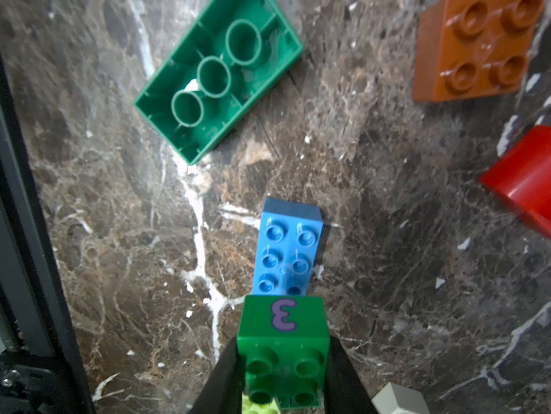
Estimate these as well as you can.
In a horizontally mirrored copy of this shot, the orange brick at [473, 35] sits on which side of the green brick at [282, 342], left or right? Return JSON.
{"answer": "left"}
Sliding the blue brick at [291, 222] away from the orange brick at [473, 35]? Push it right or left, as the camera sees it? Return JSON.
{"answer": "left"}
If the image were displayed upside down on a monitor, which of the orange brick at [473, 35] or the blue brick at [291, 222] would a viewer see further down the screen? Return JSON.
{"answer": "the orange brick"}
